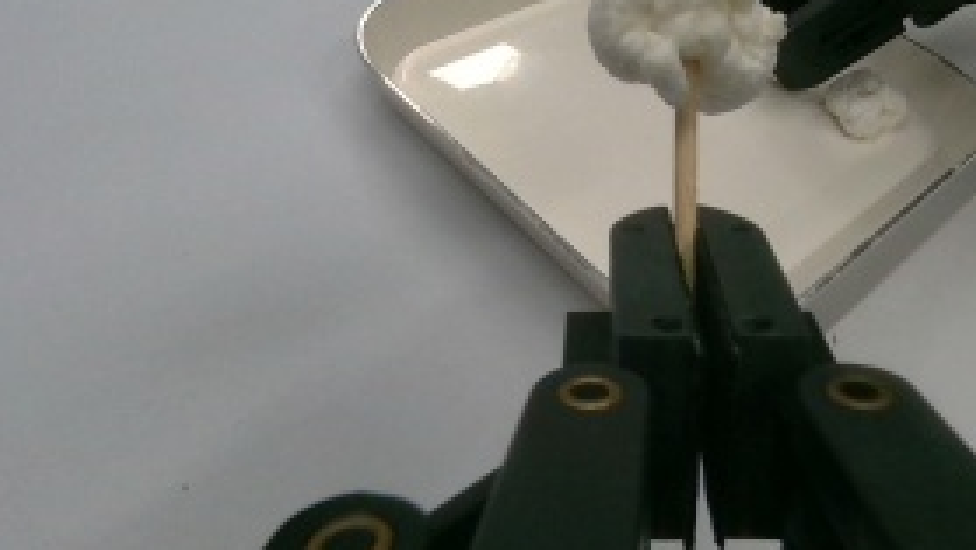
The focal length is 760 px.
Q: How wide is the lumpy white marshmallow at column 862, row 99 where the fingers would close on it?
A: 2.2 cm wide.
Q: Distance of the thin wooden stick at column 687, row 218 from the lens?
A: 10.1 cm.
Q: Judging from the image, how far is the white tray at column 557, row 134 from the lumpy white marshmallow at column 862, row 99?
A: Roughly 9.4 cm in a straight line.
